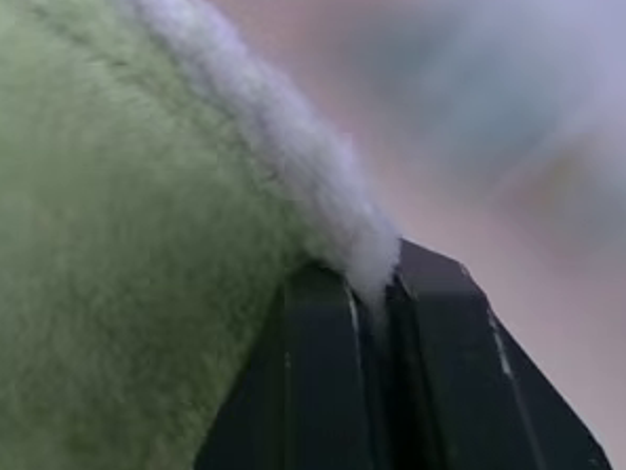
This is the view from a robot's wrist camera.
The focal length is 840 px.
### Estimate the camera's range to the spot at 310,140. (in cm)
About 8.6 centimetres

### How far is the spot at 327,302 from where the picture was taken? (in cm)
About 7.9 centimetres

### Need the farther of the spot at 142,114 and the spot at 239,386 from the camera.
The spot at 142,114

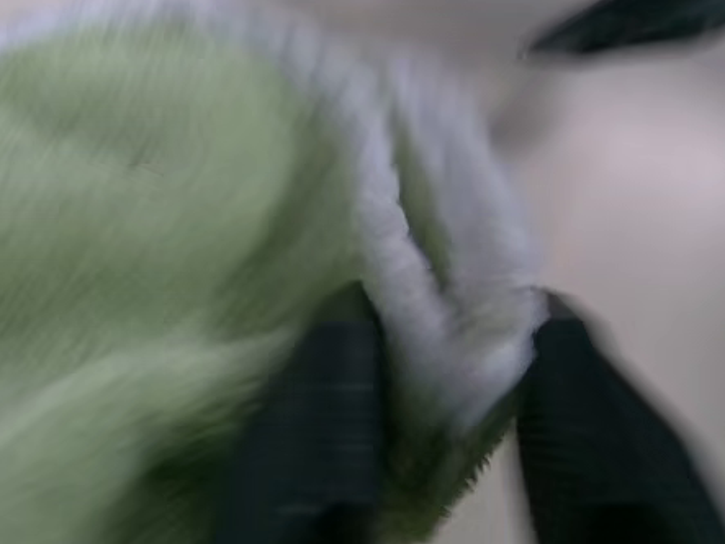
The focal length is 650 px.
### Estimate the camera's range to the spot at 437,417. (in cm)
About 7.5 centimetres

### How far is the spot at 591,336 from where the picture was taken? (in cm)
About 7.4 centimetres

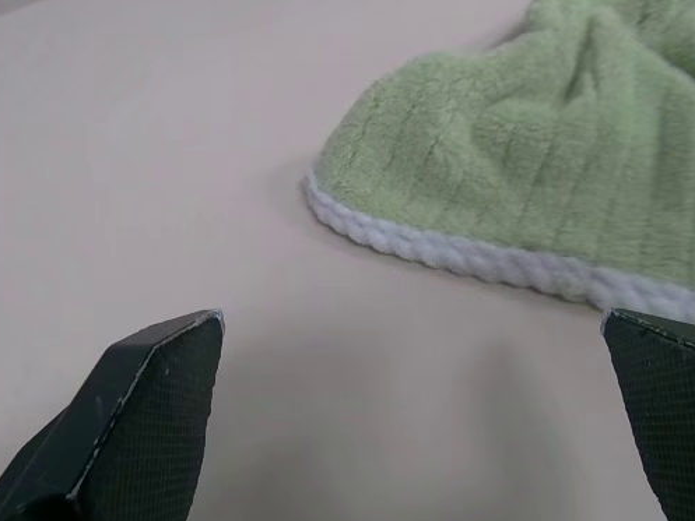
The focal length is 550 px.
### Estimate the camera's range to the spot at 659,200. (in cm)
About 15.6 centimetres

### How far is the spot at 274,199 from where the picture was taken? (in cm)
About 20.3 centimetres

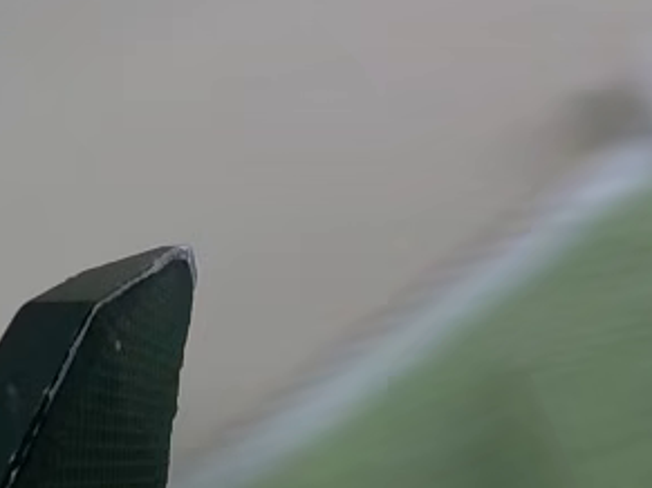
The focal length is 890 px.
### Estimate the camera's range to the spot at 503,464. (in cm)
About 15.3 centimetres

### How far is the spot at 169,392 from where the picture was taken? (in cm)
About 9.5 centimetres

